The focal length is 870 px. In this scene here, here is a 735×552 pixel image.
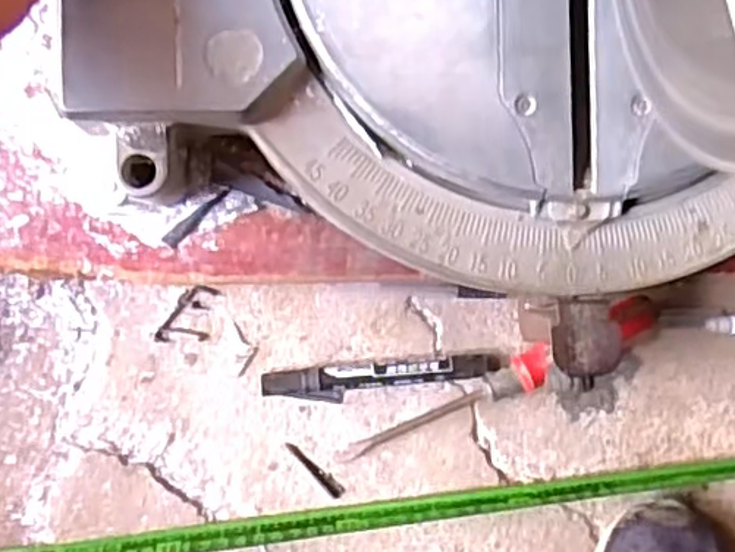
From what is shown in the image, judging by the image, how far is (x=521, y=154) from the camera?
399mm

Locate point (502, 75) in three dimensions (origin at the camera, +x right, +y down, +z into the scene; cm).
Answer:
(6.3, -9.3, 39.5)

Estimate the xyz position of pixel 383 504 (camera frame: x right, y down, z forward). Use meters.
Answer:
(0.009, 0.130, 0.507)

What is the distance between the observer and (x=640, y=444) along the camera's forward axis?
0.528m

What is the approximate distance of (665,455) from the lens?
529 mm

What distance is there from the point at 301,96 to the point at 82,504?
25.9 centimetres

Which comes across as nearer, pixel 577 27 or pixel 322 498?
pixel 577 27

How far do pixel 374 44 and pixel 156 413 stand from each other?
9.57 inches

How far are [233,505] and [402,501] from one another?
9.6 centimetres

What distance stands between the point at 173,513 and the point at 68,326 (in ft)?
0.395

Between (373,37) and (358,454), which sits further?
(358,454)

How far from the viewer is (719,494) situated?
0.537 meters

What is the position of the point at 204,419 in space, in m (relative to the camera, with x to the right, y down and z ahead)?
(-0.092, 0.080, 0.499)

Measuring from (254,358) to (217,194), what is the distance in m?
0.098

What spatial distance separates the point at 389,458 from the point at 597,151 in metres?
0.218

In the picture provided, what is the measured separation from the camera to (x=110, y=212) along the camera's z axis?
1.505 feet

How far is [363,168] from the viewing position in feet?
1.360

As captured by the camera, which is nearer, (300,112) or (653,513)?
(300,112)

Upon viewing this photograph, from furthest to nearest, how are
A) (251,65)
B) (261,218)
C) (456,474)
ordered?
(456,474) → (261,218) → (251,65)

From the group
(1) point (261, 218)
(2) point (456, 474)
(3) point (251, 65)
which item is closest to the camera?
(3) point (251, 65)

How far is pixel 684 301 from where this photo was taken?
0.526m

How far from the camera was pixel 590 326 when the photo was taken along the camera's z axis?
0.409 m

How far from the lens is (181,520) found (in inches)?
19.75
